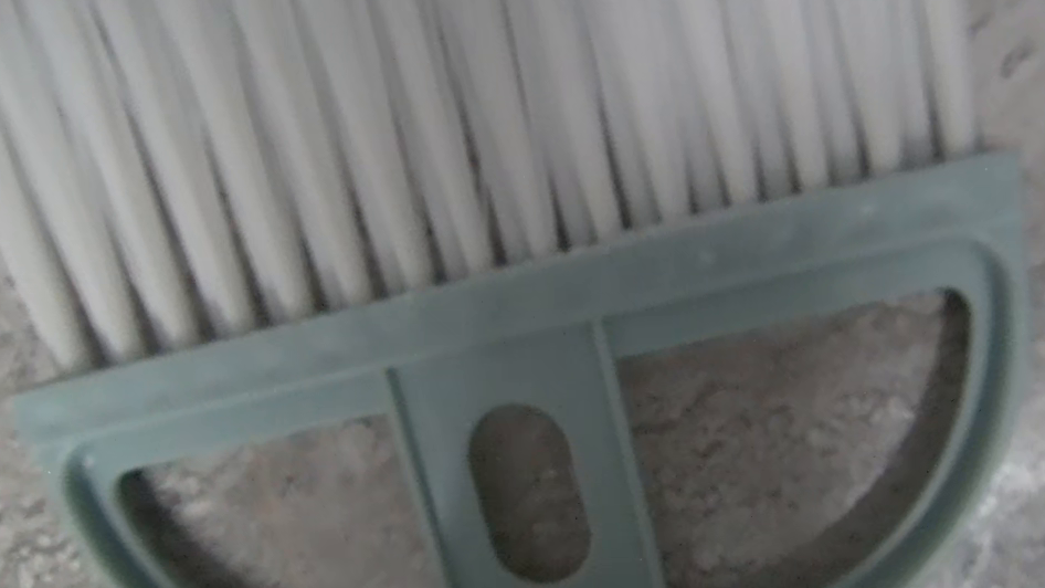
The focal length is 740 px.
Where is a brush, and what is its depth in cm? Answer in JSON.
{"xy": [464, 112], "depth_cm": 7.9}
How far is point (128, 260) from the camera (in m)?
0.086
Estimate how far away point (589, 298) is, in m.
0.079
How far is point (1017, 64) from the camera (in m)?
0.074
